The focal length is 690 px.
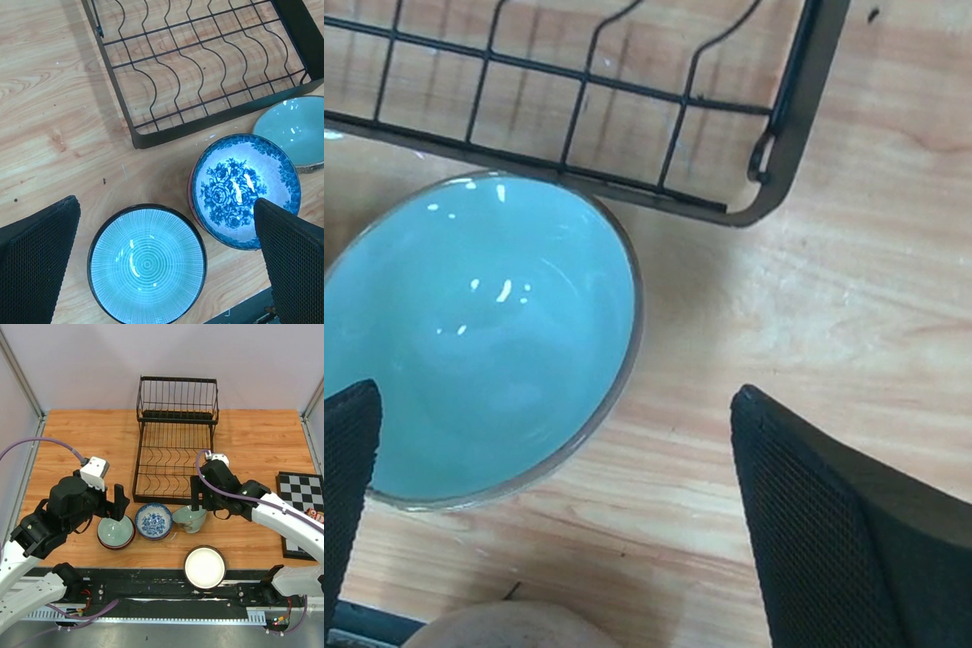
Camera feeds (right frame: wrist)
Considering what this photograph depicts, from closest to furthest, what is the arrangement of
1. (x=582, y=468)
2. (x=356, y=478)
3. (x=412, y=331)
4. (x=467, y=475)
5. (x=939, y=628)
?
(x=939, y=628), (x=356, y=478), (x=467, y=475), (x=412, y=331), (x=582, y=468)

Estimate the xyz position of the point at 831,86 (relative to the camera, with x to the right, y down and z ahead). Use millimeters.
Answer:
(65, -86, 253)

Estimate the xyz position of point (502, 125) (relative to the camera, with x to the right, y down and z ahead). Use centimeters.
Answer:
(-5.7, -7.7, 26.2)

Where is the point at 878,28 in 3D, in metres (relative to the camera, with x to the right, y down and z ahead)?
(0.081, -0.105, 0.248)

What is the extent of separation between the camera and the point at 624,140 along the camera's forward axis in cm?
26.0

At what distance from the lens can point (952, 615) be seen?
6.5 cm

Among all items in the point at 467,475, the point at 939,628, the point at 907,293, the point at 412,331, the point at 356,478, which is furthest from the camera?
the point at 907,293

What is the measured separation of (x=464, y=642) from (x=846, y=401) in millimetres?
170

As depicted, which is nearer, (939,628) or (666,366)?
(939,628)

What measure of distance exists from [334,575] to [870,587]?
3.61 inches

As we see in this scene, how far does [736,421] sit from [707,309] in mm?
129

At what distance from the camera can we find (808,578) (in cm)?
10.3

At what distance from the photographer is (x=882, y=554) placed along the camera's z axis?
3.11 inches

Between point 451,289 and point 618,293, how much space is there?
66mm

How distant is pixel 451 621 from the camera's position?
25.9 centimetres

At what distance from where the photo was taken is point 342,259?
0.232 m

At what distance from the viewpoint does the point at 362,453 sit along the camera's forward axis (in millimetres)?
135

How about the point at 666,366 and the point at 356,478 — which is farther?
the point at 666,366

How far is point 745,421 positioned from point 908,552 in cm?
6.5

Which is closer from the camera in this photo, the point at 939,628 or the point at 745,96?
the point at 939,628

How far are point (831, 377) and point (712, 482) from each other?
6.4 centimetres

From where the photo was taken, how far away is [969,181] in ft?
0.847

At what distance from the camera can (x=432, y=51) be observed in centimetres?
25.6
